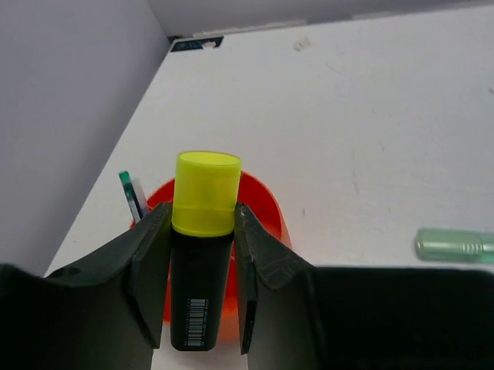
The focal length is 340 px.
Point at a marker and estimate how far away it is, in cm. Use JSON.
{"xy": [207, 177], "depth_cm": 12.7}
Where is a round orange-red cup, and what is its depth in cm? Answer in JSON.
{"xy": [254, 194], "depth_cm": 31.9}
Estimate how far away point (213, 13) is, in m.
0.634
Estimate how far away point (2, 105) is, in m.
0.423
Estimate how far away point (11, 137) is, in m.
0.437
